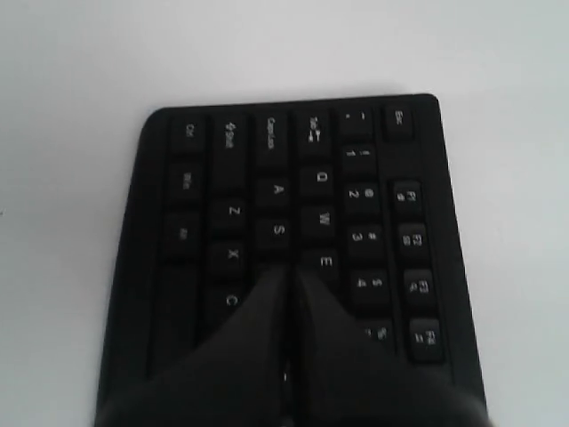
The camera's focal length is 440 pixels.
tool tip to the keyboard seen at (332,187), distance please
(a) 0.117 m
(b) 0.051 m
(c) 0.078 m
(d) 0.034 m
Answer:
(c)
tool tip to the key seen at (180,237), distance please
(a) 0.019 m
(b) 0.078 m
(c) 0.038 m
Answer:
(b)
